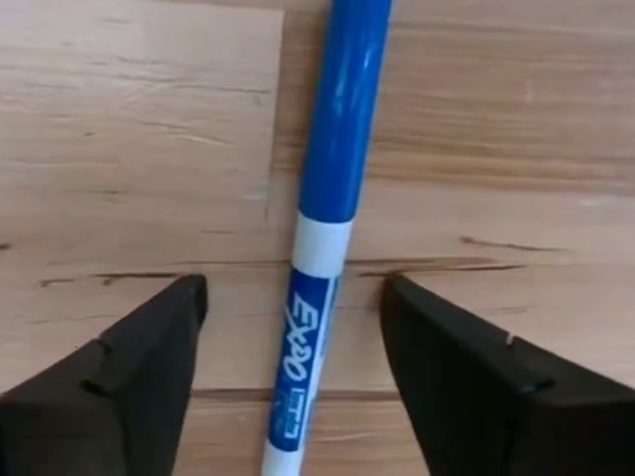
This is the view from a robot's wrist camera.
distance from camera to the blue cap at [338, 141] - 3.0 inches
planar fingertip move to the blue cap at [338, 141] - 0.2 inches right, 1.6 inches up
